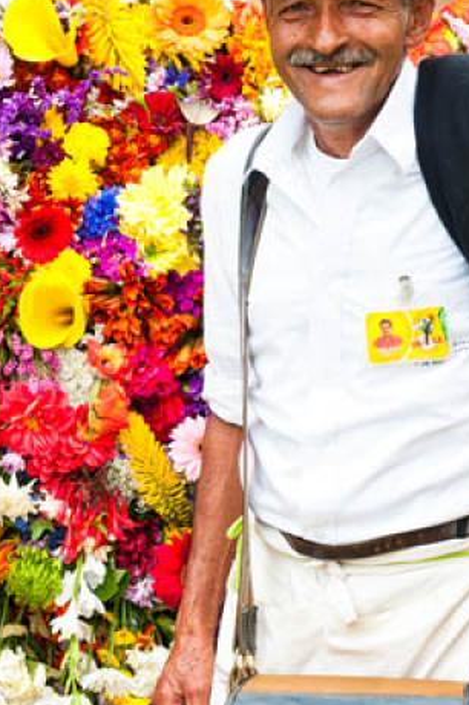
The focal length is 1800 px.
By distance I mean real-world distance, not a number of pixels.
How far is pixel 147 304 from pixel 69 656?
0.56m

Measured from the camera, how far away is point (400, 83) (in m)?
2.35

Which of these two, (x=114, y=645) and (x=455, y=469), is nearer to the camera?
(x=455, y=469)

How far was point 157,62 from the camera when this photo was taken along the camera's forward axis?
2884 mm

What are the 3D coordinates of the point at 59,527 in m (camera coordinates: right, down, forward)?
(-0.28, 0.28, 2.83)

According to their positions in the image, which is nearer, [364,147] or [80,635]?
[364,147]

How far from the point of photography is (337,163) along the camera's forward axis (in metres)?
2.35

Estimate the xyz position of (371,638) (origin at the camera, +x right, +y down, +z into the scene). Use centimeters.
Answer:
(18, 37, 230)

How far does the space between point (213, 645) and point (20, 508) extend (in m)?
0.44

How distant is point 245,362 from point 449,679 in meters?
0.49

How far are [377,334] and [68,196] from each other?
0.77 metres

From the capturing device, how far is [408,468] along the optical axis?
2.24 meters

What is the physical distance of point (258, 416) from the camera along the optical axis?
7.97ft

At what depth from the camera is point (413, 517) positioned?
7.35 ft

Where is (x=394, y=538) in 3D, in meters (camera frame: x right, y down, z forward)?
(0.20, 0.23, 2.25)

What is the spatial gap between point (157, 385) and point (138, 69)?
0.50m

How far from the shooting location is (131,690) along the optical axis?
2726 mm

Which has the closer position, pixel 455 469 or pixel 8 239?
pixel 455 469

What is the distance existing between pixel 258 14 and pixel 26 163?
1.44 ft

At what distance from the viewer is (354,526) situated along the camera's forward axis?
227 cm

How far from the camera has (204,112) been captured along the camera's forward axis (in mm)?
2885
